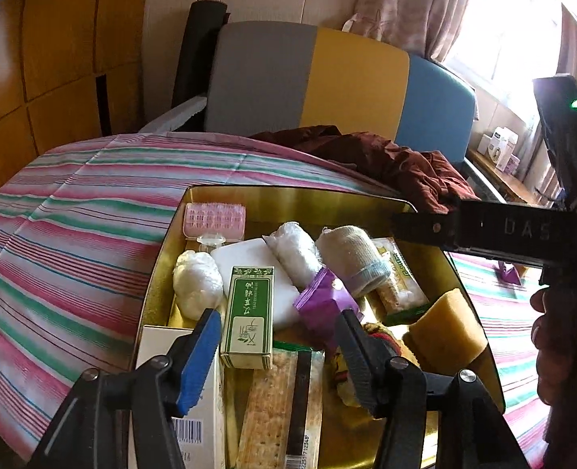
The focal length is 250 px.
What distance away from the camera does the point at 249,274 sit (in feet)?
0.575

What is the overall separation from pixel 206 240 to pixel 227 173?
0.179 m

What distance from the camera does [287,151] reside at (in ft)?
1.482

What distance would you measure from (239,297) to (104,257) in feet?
0.608

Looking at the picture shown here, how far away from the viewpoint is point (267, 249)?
24.3 centimetres

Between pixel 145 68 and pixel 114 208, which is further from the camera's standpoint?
pixel 145 68

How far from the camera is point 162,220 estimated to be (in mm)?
281

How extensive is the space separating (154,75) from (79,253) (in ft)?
4.024

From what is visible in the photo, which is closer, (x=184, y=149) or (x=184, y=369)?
(x=184, y=369)

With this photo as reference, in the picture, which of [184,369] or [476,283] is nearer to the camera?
[184,369]

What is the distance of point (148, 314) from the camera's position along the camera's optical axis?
0.147m

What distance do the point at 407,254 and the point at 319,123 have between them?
72.8 centimetres

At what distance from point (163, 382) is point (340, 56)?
3.300ft

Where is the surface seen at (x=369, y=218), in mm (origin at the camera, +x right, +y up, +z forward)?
(105, 21, 312)

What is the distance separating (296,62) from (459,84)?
70.2 cm

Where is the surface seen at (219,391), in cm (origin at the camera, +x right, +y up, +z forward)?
(-3.9, -9.1, 11.9)

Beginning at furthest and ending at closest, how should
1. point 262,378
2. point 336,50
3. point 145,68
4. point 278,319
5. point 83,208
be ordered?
point 145,68 → point 336,50 → point 83,208 → point 278,319 → point 262,378

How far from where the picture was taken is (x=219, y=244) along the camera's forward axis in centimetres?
23.8

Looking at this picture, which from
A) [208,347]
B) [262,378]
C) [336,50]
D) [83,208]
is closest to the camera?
[208,347]

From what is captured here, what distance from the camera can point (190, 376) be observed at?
7.1 cm

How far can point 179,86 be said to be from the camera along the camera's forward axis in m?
0.868

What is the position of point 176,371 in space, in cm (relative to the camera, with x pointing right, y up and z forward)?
(-3.8, -4.6, 6.8)

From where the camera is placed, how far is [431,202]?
0.367m
